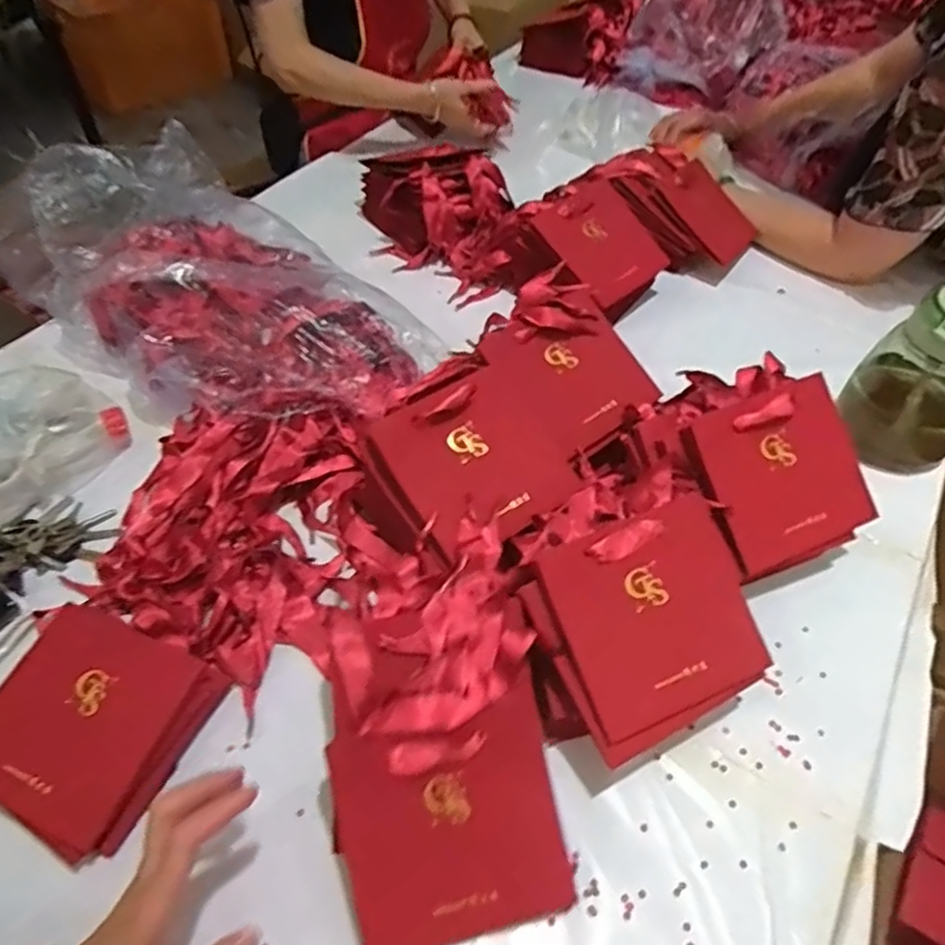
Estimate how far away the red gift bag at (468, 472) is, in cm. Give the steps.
Endpoints: (366, 516), (544, 427)
True size ≈ 17.3 cm
Size in the image = sqrt((544 - 366)^2 + (516 - 427)^2) = 199 px
Focal length ≈ 680 px
Distance from the camera = focal length * true size / size in the image = 680 * 17.3 / 199 = 59.1 cm
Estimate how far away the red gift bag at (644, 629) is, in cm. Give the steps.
Endpoints: (555, 547), (655, 746)
True size ≈ 16.5 cm
Size in the image = sqrt((655 - 555)^2 + (746 - 547)^2) = 223 px
Distance from the camera = focal length * true size / size in the image = 680 * 16.5 / 223 = 50.3 cm
